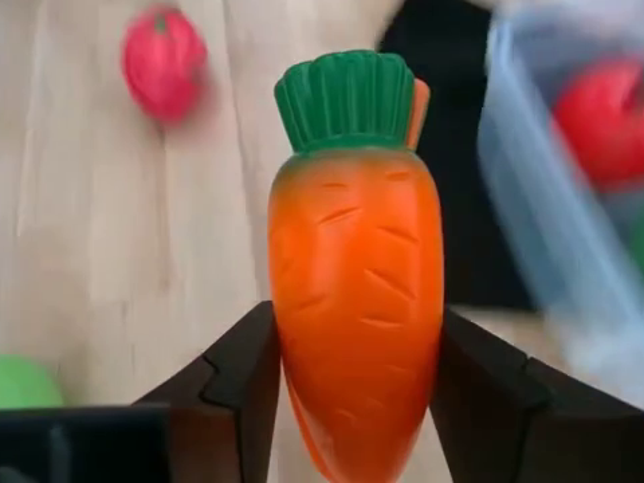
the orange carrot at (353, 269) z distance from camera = 76 millimeters.
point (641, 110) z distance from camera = 189 millimeters.
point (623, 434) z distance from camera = 46 millimeters.
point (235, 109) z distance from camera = 278 millimeters.
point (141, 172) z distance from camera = 263 millimeters.
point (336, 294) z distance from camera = 76 millimeters.
